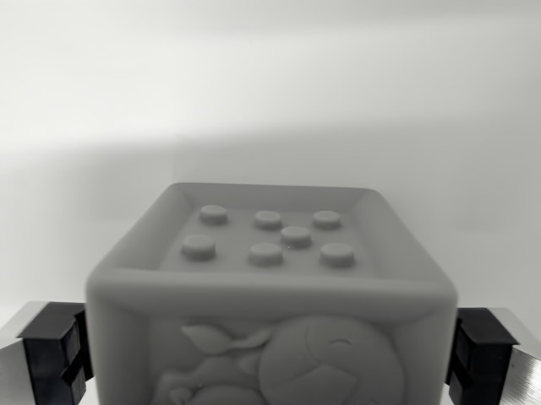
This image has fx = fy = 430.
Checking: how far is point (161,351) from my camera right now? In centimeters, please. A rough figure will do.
7
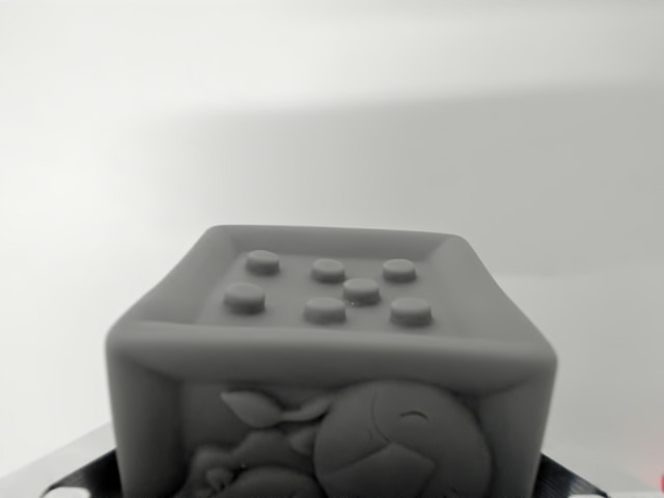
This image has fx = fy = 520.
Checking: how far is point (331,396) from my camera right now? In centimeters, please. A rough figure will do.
7
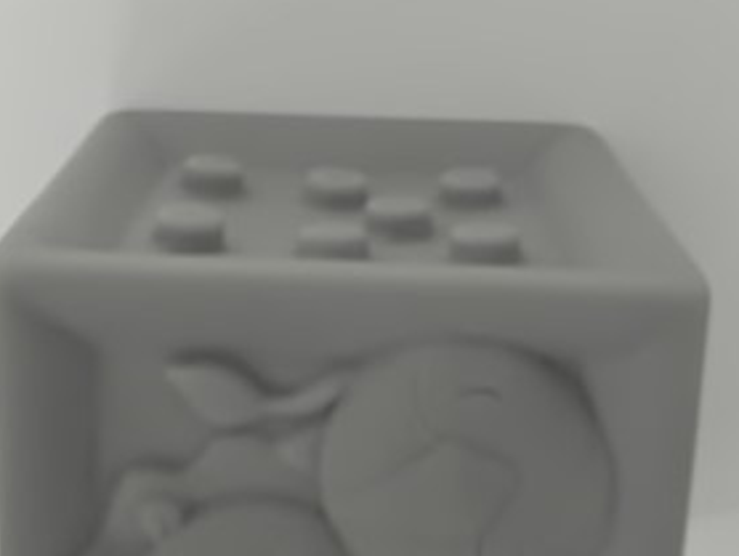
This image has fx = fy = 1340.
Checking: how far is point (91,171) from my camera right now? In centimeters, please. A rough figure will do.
13
